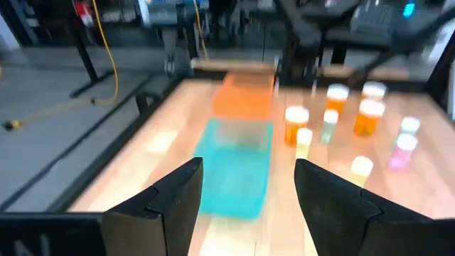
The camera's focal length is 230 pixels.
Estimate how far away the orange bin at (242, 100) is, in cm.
56.2
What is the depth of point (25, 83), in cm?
292.1
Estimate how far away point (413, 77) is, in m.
0.693
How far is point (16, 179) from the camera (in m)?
1.604
